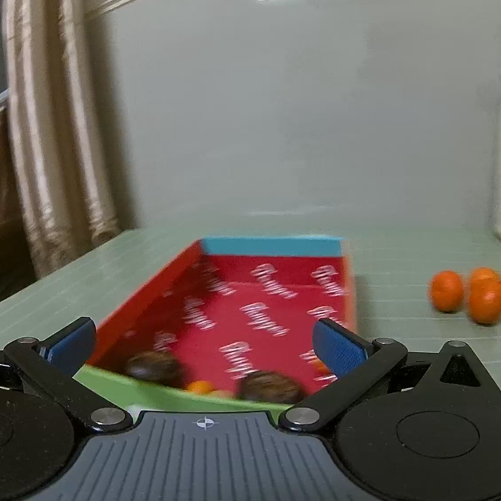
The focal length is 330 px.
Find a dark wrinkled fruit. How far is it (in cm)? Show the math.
Location: (160, 367)
Endpoints: (128, 360), (183, 372)
Span in pixels = √((183 − 128)² + (372 − 360)²) = 56 px
Real span ≈ 4.0 cm
Distance = focal length × real span / span in pixels = 330 × 4.0 / 56 = 23.6 cm
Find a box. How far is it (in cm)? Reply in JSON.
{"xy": [236, 307], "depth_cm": 33.5}
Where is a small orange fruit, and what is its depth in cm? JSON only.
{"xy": [445, 291], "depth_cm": 24.8}
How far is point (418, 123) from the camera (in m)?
0.446
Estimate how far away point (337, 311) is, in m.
0.299
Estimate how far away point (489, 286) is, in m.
0.220
